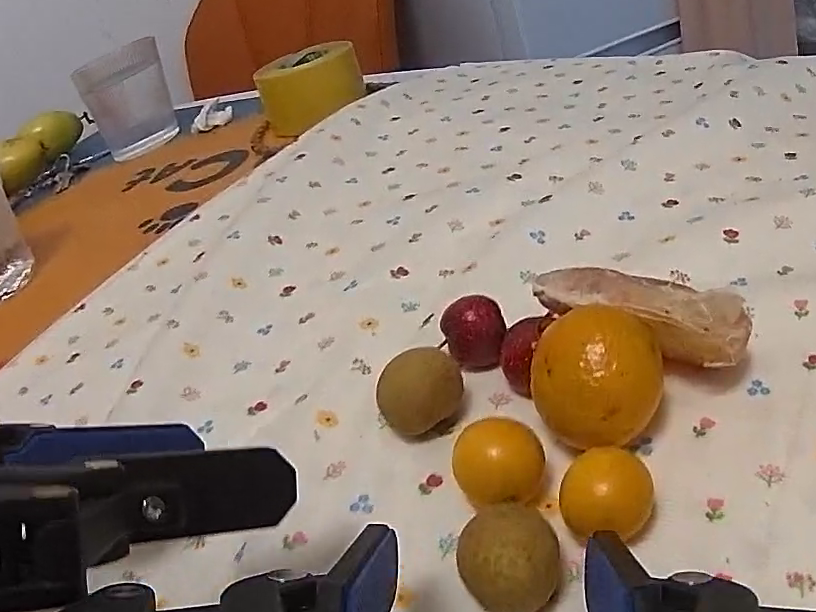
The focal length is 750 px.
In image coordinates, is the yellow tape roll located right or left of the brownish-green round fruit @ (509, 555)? Left
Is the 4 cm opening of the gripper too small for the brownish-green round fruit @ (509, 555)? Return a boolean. False
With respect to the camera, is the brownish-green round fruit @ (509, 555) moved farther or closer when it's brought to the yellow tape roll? Farther
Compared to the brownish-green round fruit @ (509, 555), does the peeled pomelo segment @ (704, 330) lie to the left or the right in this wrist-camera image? Right
